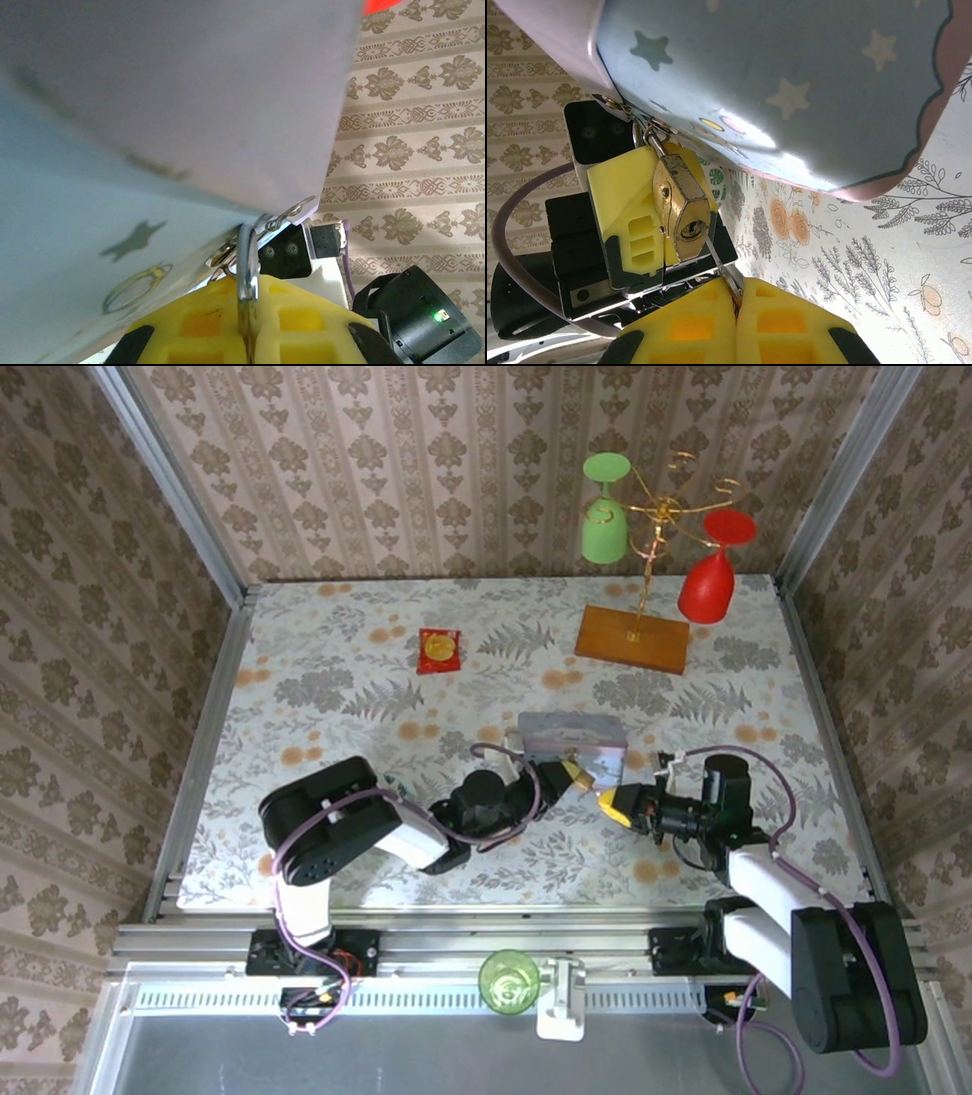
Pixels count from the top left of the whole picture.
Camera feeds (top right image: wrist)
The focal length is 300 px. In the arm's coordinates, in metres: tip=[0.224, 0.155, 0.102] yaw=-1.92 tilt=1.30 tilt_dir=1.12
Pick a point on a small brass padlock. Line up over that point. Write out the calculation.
Small brass padlock: at (681, 199)
Spot straight below the gripper: (960, 246)
Gap right in the image ≈ -0.015 m
Gap up in the image ≈ 0.029 m
Image right, in the arm's axes = (cos(yaw), sin(yaw)) = (cos(-1.92), sin(-1.92)) = (-0.342, -0.940)
Image up, in the arm's axes = (-sin(yaw), cos(yaw)) = (0.940, -0.342)
Move = gap right · image right + gap up · image up = -0.015 · (-0.342, -0.940) + 0.029 · (0.940, -0.342) = (0.032, 0.004) m
Target = tip + move = (0.224, 0.155) + (0.032, 0.004) = (0.256, 0.159) m
Length of the move = √(0.032² + 0.004²) = 0.032 m
Lined up already (within 0.02 m)? 0.032 ≥ 0.02, so no
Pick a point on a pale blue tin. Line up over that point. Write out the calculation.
Pale blue tin: at (790, 83)
Spot straight below the gripper: (960, 246)
Gap right in the image ≈ 0.031 m (as if seen from straight overhead; perspective puts the point's pixel left of the landing spot)
Gap up in the image ≈ 0.064 m
Image right, in the arm's axes = (cos(yaw), sin(yaw)) = (cos(-1.92), sin(-1.92)) = (-0.342, -0.940)
Image up, in the arm's axes = (-sin(yaw), cos(yaw)) = (0.940, -0.342)
Move = gap right · image right + gap up · image up = 0.031 · (-0.342, -0.940) + 0.064 · (0.940, -0.342) = (0.050, -0.051) m
Target = tip + move = (0.224, 0.155) + (0.050, -0.051) = (0.274, 0.104) m
Length of the move = √(0.050² + (-0.051)²) = 0.071 m
Lined up already (within 0.02 m)? 0.071 ≥ 0.02, so no
